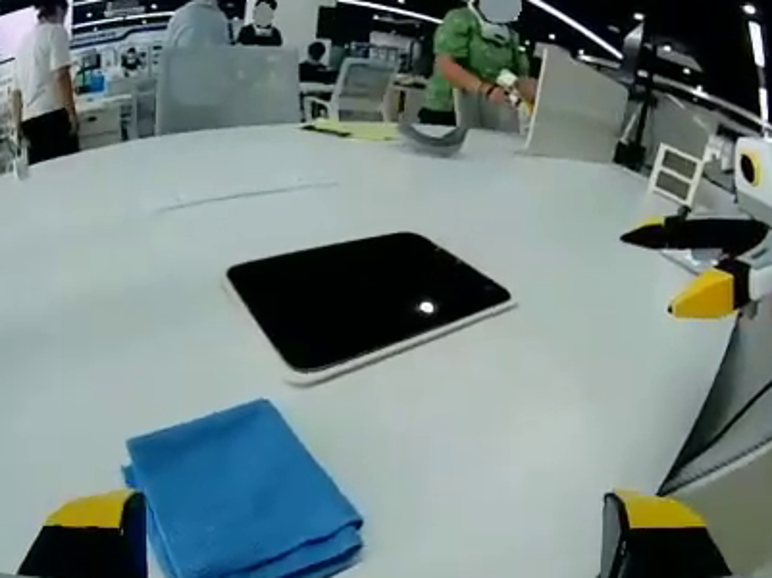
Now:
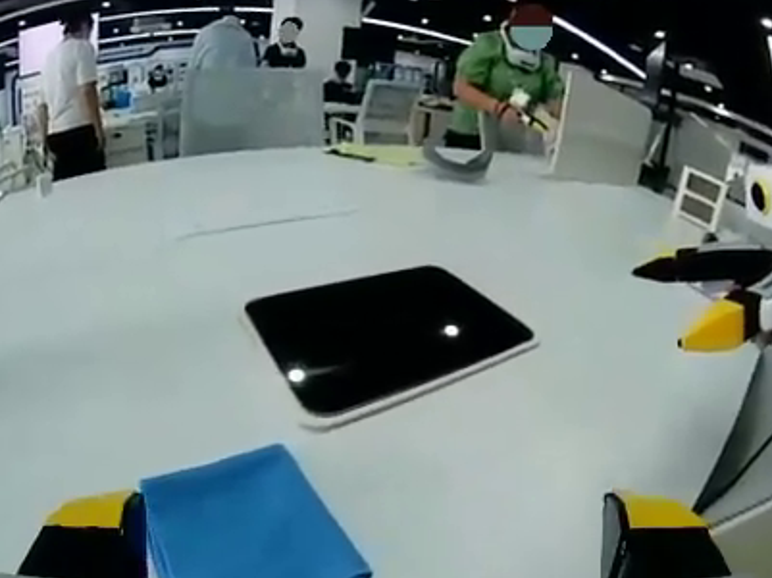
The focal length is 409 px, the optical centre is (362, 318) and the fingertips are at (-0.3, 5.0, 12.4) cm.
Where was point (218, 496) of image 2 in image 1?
[205, 451]
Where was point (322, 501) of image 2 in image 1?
[309, 453]
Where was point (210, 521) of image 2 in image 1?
[198, 475]
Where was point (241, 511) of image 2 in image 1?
[228, 465]
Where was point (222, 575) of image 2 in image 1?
[213, 529]
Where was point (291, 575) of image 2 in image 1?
[282, 526]
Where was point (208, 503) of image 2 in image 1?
[196, 459]
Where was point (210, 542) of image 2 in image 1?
[200, 497]
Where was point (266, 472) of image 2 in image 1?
[252, 427]
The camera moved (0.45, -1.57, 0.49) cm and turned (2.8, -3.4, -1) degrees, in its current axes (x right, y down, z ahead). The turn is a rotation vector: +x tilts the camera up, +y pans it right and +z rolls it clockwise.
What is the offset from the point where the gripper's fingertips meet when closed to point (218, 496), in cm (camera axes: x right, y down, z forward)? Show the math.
In image 1: (205, 451)
Lens distortion: too large to triangulate
Estimated depth ≈ 18.8 cm
Right of the camera ≈ -7.5 cm
Down from the camera ≈ 9.2 cm
Offset = (right, down, depth) - fingertips = (-7.5, 9.2, 18.8) - (-0.3, 5.0, 12.4) = (-7.2, 4.2, 6.4) cm
Between the fingers? no
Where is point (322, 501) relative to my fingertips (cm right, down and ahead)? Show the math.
In image 1: (309, 453)
Lens distortion: too large to triangulate
Estimated depth ≈ 19.5 cm
Right of the camera ≈ -2.1 cm
Down from the camera ≈ 9.4 cm
Offset = (right, down, depth) - fingertips = (-2.1, 9.4, 19.5) - (-0.3, 5.0, 12.4) = (-1.8, 4.4, 7.1) cm
Between the fingers? no
